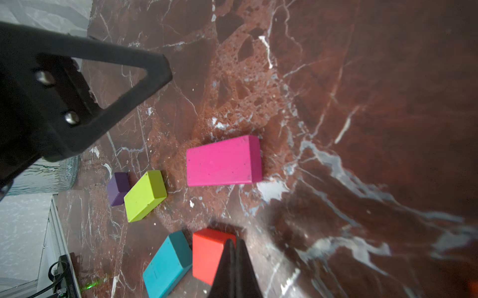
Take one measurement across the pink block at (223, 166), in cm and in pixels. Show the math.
True size ≈ 2.8 cm
Endpoints: (222, 141), (225, 184)
Apparent size = √((225 − 222)² + (184 − 141)²) = 43 px
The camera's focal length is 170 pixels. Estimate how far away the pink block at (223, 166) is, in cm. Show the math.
Distance = focal length × true size ÷ apparent size = 170 × 2.8 ÷ 43 = 11.1 cm
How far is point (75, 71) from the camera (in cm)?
11.0
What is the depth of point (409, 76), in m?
0.076
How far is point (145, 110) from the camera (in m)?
0.212
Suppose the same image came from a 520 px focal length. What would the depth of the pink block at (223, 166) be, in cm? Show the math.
Distance = focal length × true size ÷ apparent size = 520 × 2.8 ÷ 43 = 33.9 cm
